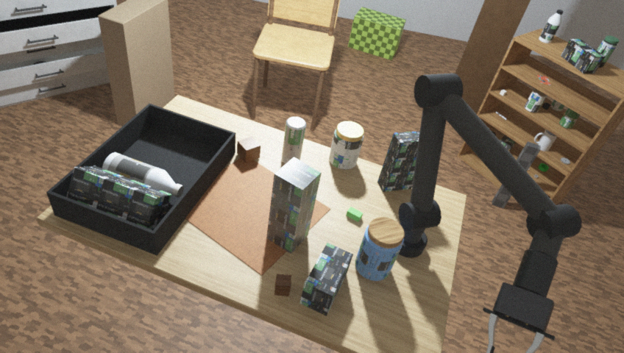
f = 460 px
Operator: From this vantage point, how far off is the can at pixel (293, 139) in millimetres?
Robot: Approximately 1195 mm
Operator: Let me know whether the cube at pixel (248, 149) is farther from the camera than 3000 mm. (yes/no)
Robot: No
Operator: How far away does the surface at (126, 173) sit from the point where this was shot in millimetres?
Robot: Approximately 1072 mm
